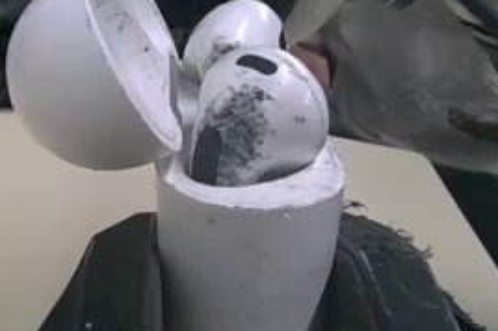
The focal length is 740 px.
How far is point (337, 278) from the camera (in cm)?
7.9
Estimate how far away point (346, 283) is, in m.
0.07
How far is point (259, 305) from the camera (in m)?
0.08
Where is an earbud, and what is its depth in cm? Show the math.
Pixel: (259, 132)
Edge pixels: (199, 117), (327, 117)
Apparent span = 327 - 199 = 128 px
Real span ≈ 1.3 cm
Distance = focal length · real span / apparent span = 740 · 1.3 / 128 = 7.5 cm
